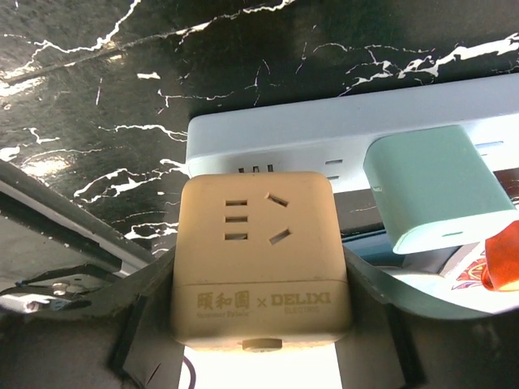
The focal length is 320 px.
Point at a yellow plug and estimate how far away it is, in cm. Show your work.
Position in the image: (260, 284)
Edges: (261, 173), (261, 350)
Apparent size = 350 − 173 = 177 px
True size ≈ 6.0 cm
Distance = focal length × true size ÷ apparent size = 320 × 6.0 ÷ 177 = 10.8 cm
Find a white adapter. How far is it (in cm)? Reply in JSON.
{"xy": [323, 137], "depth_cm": 13.1}
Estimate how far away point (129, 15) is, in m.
0.104
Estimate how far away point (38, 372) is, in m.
0.061
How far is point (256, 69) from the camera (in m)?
0.128
